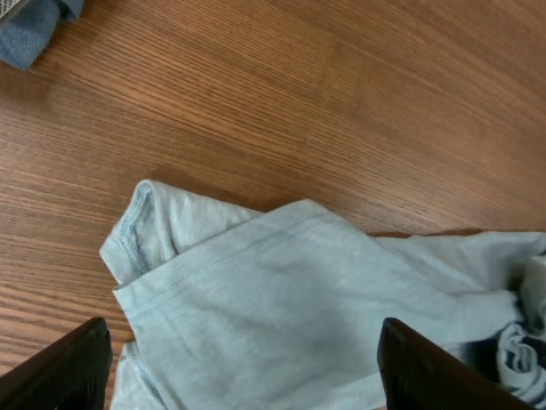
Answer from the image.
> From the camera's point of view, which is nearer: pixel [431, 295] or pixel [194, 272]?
Pixel [194, 272].
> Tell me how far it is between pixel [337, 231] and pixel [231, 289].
0.081 meters.
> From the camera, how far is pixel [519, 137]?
0.362 meters.
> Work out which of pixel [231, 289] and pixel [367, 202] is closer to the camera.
Pixel [231, 289].
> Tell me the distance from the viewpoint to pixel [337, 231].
0.252 meters.
